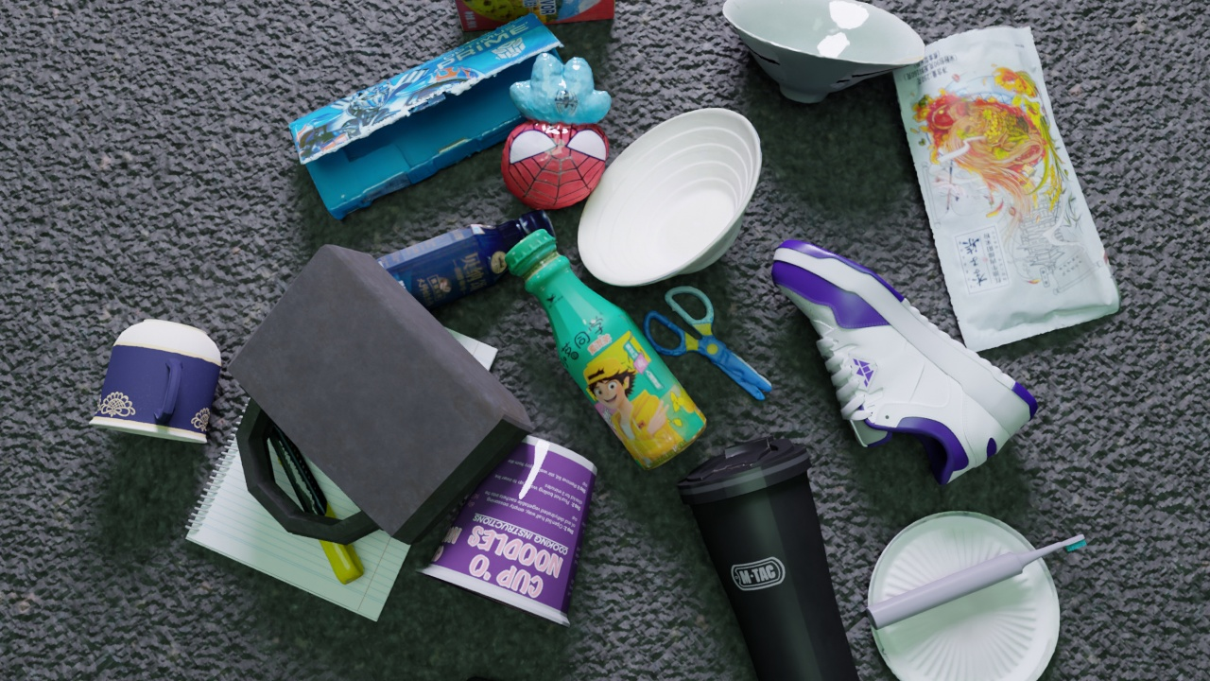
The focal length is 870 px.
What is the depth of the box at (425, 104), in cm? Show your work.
Endpoints: (300, 163), (561, 41)
Real span ≈ 24.8 cm
Span in pixels = sqrt((561 - 300)^2 + (163 - 41)^2) = 288 px
Distance = focal length * real span / span in pixels = 870 * 24.8 / 288 = 74.9 cm
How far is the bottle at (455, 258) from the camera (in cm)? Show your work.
Endpoints: (399, 282), (552, 226)
Real span ≈ 14.0 cm
Span in pixels = sqrt((552 - 399)^2 + (282 - 226)^2) = 163 px
Distance = focal length * real span / span in pixels = 870 * 14.0 / 163 = 74.7 cm
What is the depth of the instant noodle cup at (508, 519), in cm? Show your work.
Endpoints: (552, 443), (493, 600)
Real span ≈ 13.2 cm
Span in pixels = sqrt((552 - 493)^2 + (600 - 443)^2) = 168 px
Distance = focal length * real span / span in pixels = 870 * 13.2 / 168 = 68.4 cm
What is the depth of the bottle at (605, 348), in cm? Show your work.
Endpoints: (520, 240), (682, 451)
Real span ≈ 21.7 cm
Span in pixels = sqrt((682 - 520)^2 + (451 - 240)^2) = 266 px
Distance = focal length * real span / span in pixels = 870 * 21.7 / 266 = 71.0 cm
